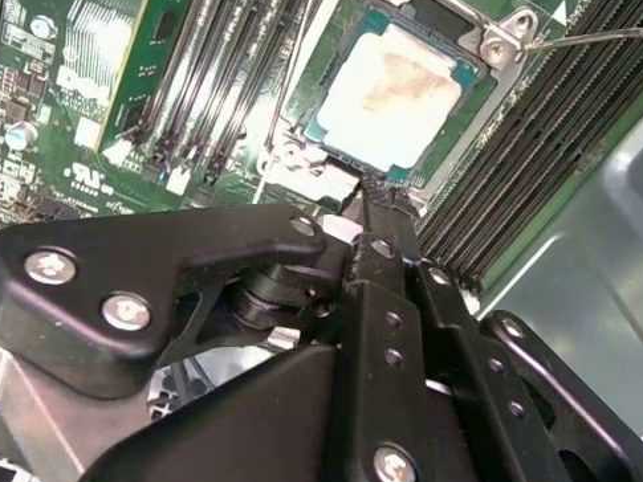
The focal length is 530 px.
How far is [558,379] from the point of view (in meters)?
0.10

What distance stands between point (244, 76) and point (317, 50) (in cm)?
2.8

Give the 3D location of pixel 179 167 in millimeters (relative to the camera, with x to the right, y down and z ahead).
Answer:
(-54, -28, 202)

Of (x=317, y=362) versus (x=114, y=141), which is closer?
(x=317, y=362)

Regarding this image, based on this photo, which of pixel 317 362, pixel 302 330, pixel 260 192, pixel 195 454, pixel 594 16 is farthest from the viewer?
pixel 260 192

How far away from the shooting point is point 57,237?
76 mm

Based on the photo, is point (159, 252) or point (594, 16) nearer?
point (159, 252)

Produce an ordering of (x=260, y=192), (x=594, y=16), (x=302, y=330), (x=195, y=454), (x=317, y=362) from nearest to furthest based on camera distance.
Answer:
(x=195, y=454)
(x=317, y=362)
(x=302, y=330)
(x=594, y=16)
(x=260, y=192)

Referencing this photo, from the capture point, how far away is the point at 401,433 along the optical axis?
0.07 meters

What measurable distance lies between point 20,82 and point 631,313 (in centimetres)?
23.2

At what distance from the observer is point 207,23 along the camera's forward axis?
183 millimetres

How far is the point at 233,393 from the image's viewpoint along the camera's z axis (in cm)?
7.0

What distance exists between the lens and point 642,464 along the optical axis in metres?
0.09

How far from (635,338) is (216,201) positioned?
16.5cm

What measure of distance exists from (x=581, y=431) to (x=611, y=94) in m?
0.15

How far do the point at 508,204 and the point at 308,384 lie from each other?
168 millimetres

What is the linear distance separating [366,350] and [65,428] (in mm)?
42

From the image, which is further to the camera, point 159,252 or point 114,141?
point 114,141

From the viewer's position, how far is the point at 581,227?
0.21 metres

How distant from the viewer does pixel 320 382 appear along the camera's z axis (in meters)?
0.08

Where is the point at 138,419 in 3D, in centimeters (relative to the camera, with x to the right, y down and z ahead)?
(-2.4, 2.3, 6.9)

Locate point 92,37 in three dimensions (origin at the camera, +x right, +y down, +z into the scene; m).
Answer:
(-0.082, -0.073, 0.190)

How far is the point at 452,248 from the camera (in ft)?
0.76
